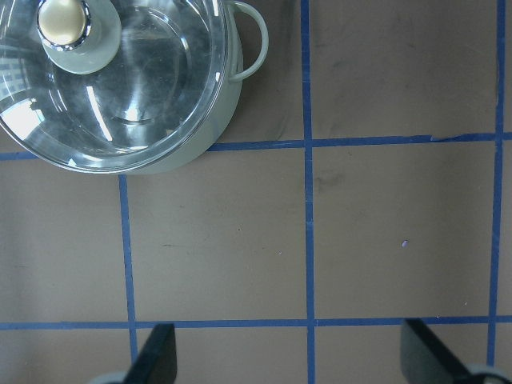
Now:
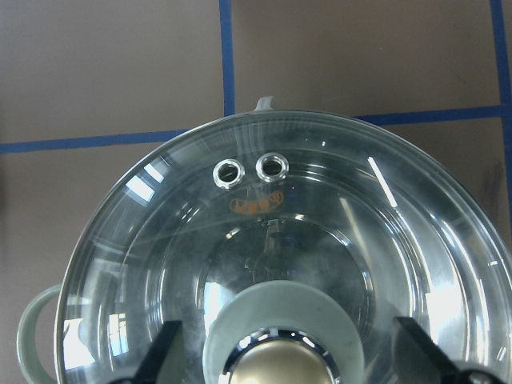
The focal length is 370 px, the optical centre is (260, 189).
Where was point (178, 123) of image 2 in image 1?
out of view
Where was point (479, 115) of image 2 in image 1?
out of view
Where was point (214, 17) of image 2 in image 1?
out of view
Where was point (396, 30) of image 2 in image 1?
out of view
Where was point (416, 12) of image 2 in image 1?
out of view
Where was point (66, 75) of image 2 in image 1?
out of view
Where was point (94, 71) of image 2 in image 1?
out of view
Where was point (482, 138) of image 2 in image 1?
out of view
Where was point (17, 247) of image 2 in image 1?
out of view
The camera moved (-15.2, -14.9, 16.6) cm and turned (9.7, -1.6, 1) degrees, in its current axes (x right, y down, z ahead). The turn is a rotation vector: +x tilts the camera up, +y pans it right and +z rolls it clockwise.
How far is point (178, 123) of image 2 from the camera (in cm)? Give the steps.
In image 1: out of view, so can't triangulate
Depth by eye ≈ 33.7 cm
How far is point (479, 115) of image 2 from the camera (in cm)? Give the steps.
In image 1: out of view, so can't triangulate
Depth by eye ≈ 31.8 cm
